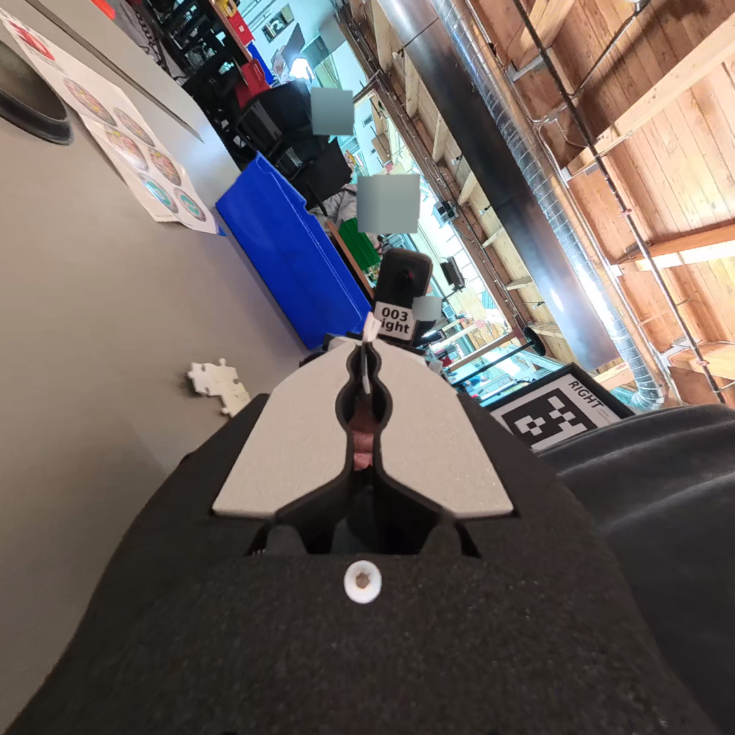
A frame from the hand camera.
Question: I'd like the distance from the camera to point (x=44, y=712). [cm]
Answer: I'd say 4.0 centimetres.

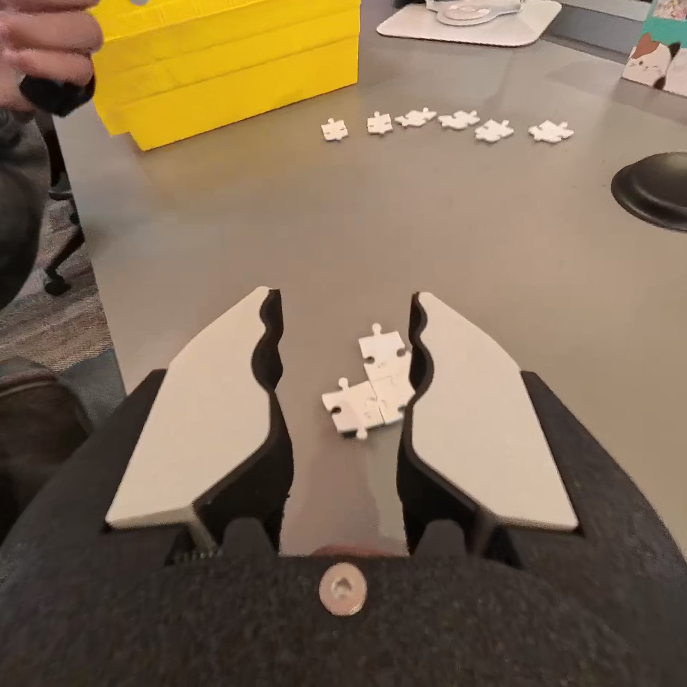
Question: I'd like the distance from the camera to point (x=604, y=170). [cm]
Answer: I'd say 30.6 centimetres.

